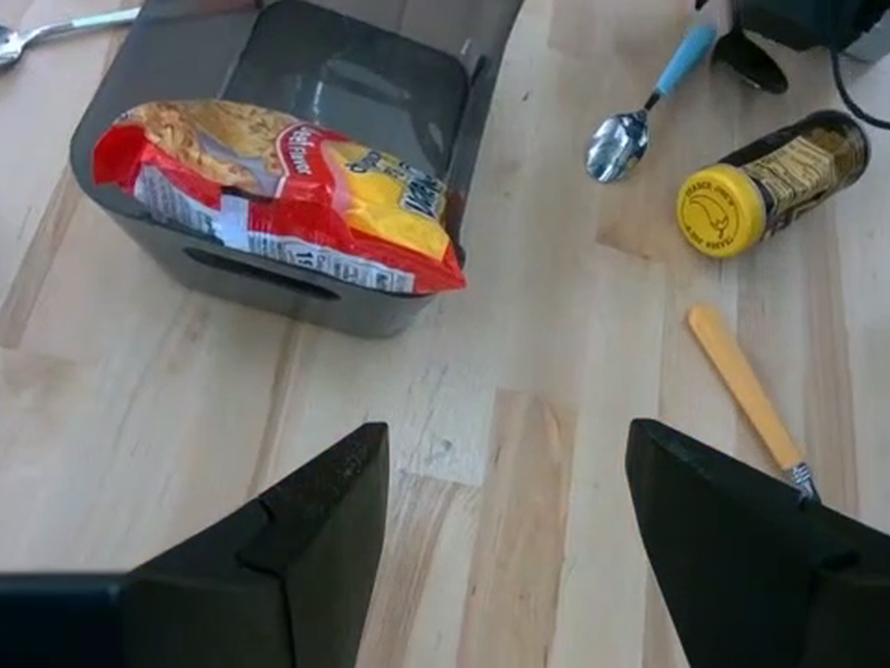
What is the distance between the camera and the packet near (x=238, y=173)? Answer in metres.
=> 0.179
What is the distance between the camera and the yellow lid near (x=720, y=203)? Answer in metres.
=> 0.313
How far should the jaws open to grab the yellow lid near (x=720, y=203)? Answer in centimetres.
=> 4.5
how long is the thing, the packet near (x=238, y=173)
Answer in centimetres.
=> 10.4
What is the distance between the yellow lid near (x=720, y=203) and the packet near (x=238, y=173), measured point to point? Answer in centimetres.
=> 24.5
